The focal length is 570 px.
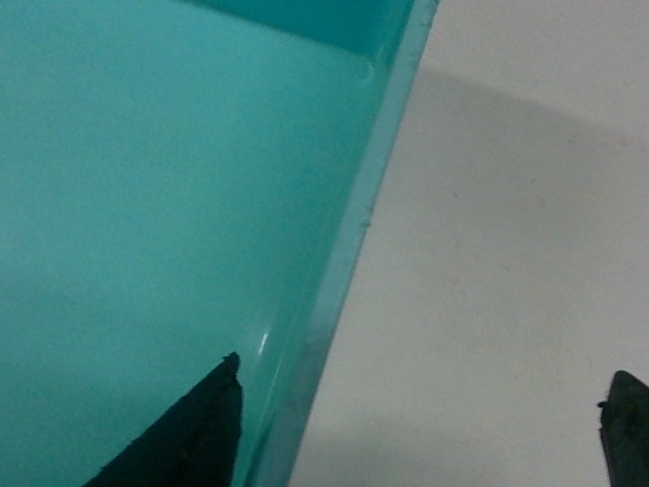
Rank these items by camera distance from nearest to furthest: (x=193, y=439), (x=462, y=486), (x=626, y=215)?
1. (x=193, y=439)
2. (x=462, y=486)
3. (x=626, y=215)

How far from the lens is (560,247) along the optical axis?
179mm

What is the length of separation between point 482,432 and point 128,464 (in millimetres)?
114

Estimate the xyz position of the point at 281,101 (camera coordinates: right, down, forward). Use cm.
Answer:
(-1.4, -4.7, 19.0)

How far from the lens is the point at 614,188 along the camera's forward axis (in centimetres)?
18.7

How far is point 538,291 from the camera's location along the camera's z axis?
17.5cm

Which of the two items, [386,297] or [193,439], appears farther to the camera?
[386,297]

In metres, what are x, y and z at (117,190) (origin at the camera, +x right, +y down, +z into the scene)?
(-0.063, -0.016, 0.179)

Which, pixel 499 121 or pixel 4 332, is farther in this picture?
pixel 499 121

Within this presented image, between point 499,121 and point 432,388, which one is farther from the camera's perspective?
point 499,121

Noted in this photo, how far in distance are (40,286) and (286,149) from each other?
83mm

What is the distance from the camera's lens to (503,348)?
169 millimetres

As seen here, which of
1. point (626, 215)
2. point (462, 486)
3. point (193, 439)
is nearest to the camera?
point (193, 439)

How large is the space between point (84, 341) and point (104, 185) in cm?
4.8

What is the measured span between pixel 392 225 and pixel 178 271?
6.7 centimetres

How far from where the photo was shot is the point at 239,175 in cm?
18.2

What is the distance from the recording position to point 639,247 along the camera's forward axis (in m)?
0.181

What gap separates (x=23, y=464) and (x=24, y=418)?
1.2cm

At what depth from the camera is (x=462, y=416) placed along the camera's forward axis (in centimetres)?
16.2

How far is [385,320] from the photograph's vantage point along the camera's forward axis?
169mm

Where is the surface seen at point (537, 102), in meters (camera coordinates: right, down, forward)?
(0.075, -0.050, 0.195)

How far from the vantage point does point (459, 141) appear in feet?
0.618
